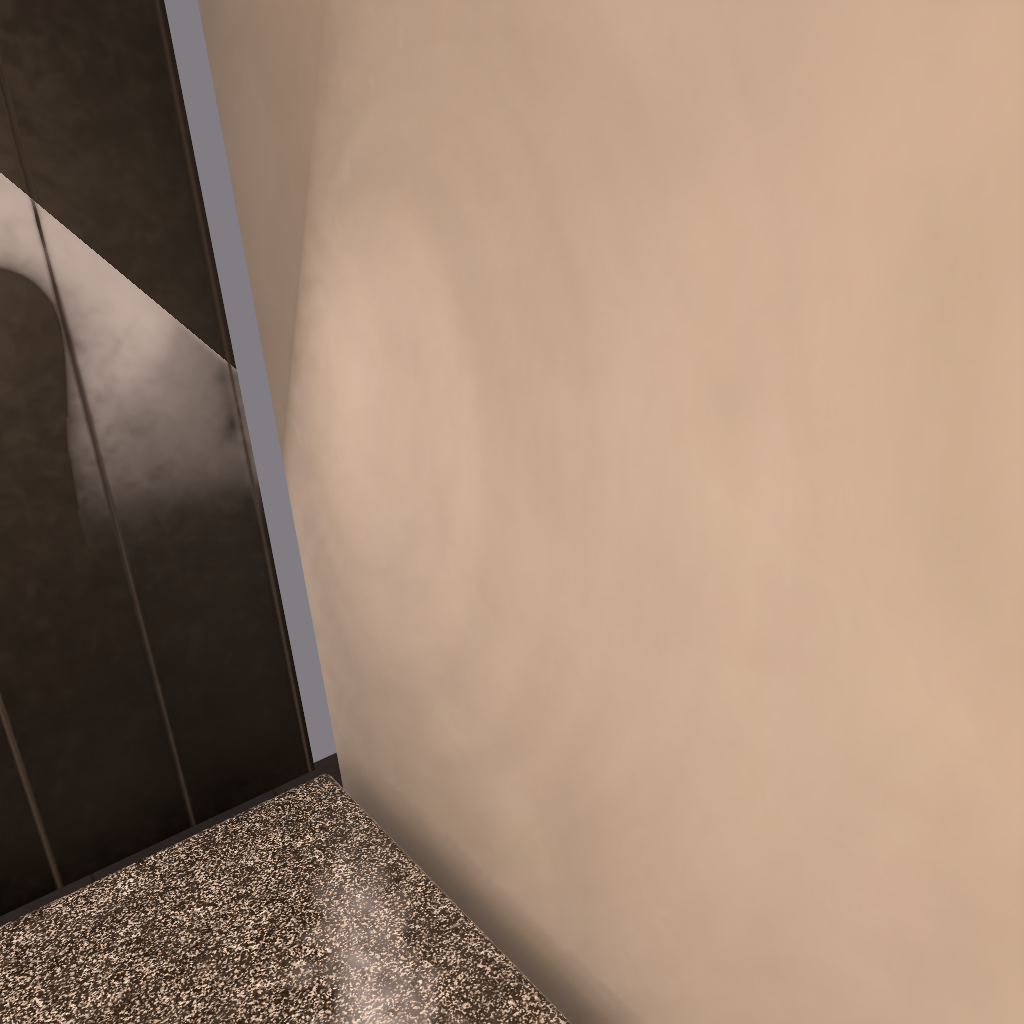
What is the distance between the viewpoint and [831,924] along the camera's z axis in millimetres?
743

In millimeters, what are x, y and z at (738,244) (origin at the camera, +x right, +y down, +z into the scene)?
(168, -198, 633)

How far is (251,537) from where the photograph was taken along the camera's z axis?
1458 mm

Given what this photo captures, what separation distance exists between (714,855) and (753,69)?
694 mm

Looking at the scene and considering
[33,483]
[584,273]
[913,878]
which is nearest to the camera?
[913,878]

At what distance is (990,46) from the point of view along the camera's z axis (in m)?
0.468

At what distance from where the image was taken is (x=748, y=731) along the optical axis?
762 millimetres

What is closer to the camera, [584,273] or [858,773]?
[858,773]

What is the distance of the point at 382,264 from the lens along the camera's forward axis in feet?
3.473

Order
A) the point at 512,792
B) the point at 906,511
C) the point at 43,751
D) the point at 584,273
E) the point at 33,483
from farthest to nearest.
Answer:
1. the point at 43,751
2. the point at 33,483
3. the point at 512,792
4. the point at 584,273
5. the point at 906,511

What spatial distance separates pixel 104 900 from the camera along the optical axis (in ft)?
4.253

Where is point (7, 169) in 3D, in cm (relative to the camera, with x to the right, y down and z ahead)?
(-67.4, -45.7, 114.3)

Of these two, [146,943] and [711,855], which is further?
[146,943]

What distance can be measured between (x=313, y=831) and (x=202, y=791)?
24.2cm

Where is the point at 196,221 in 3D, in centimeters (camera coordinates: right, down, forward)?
(-47.9, -44.1, 129.9)

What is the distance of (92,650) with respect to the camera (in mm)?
1339

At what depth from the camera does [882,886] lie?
686 millimetres

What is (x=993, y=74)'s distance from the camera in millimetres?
470

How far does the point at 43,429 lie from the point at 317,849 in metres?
0.762

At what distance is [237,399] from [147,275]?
0.228m

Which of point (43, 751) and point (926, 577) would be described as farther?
point (43, 751)

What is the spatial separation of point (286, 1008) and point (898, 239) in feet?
3.626

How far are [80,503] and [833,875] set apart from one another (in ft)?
3.685
